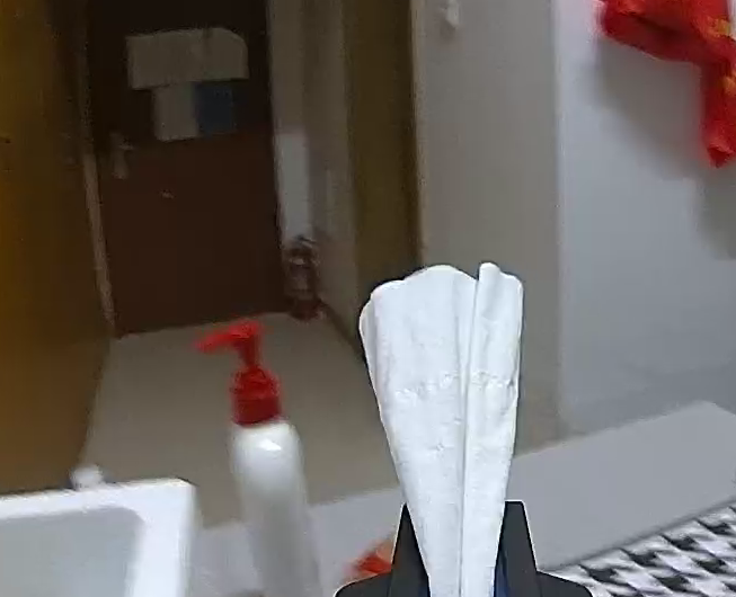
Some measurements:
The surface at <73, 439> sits 2.26 m from the camera.
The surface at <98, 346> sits 3.23 m from the camera.
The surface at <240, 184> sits 3.80 m from the camera.
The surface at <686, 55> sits 1.33 m from the camera.
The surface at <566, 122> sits 1.35 m from the camera.
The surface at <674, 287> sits 1.52 m from the camera.
